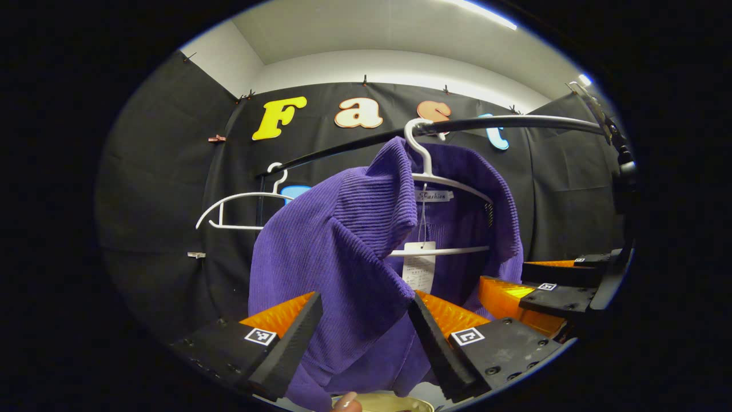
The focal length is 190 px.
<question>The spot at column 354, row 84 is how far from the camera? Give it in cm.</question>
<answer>74.4cm</answer>
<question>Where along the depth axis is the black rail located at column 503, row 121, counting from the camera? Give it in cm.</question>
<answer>14.2cm</answer>
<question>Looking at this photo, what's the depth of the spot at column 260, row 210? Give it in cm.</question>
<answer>48.5cm</answer>
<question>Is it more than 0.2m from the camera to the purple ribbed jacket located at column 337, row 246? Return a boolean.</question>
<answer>false</answer>
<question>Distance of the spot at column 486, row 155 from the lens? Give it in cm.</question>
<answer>65.5cm</answer>
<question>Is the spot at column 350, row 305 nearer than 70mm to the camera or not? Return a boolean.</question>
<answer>false</answer>
